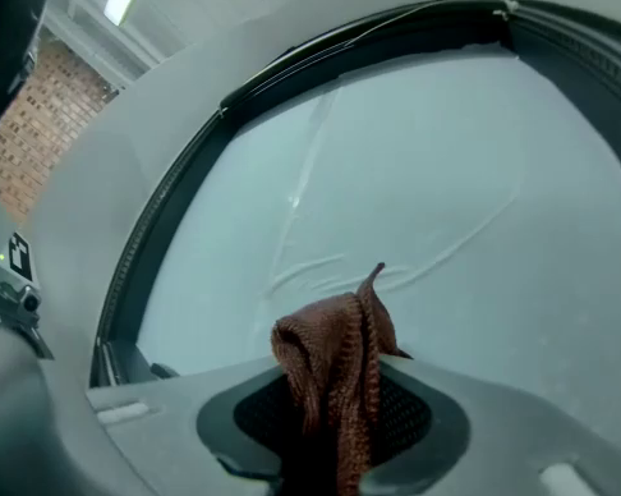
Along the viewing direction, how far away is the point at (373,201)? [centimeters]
18.2
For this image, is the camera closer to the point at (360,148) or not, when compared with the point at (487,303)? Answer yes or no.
no
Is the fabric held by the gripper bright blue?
No, it is not.
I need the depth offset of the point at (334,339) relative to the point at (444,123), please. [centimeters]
-10.3
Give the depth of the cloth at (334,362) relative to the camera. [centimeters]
7.4
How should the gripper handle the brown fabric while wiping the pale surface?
It should hold the fabric firmly and press it gently and evenly against the surface.
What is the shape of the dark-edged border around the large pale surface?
The visible border is curved, with rounded bends along its length.
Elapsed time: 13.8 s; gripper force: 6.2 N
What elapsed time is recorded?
The recorded elapsed time is 13.8 s.
